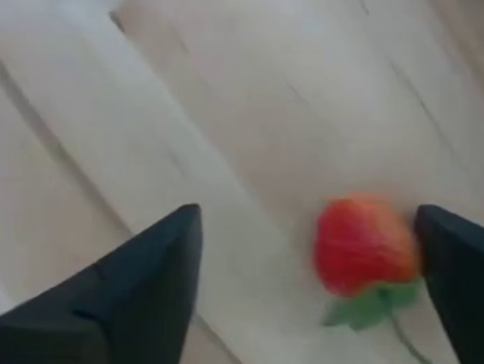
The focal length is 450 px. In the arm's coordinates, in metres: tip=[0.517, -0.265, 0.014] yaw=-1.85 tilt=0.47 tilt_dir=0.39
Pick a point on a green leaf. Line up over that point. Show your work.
Green leaf: at (361, 310)
Going straight down, the gripper lands at: (322, 222)
Error right in the picture ≈ 0.008 m
Error up in the picture ≈ -0.024 m
Picture right, in the arm's axes = (cos(yaw), sin(yaw)) = (cos(-1.85), sin(-1.85)) = (-0.276, -0.961)
Picture up, in the arm's axes = (-sin(yaw), cos(yaw)) = (0.961, -0.276)
Move = error right × picture right + error up × picture up = 0.008 × (-0.276, -0.961) + (-0.024) × (0.961, -0.276) = (-0.025, -0.001) m
Target = tip + move = (0.517, -0.265) + (-0.025, -0.001) = (0.492, -0.266) m
Distance to move = √((-0.025)² + (-0.001)²) = 0.025 m
Lined up already (within 0.02 m)? 0.025 ≥ 0.02, so no
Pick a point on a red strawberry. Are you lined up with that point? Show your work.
Red strawberry: at (368, 254)
Going straight down, the gripper lands at: (322, 222)
Error right in the picture ≈ 0.012 m
Error up in the picture ≈ -0.006 m
Picture right, in the arm's axes = (cos(yaw), sin(yaw)) = (cos(-1.85), sin(-1.85)) = (-0.276, -0.961)
Picture up, in the arm's axes = (-sin(yaw), cos(yaw)) = (0.961, -0.276)
Move = error right × picture right + error up × picture up = 0.012 × (-0.276, -0.961) + (-0.006) × (0.961, -0.276) = (-0.009, -0.010) m
Target = tip + move = (0.517, -0.265) + (-0.009, -0.010) = (0.508, -0.275) m
Distance to move = √((-0.009)² + (-0.010)²) = 0.013 m
Lined up (within 0.02 m)? 0.013 < 0.02, so yes
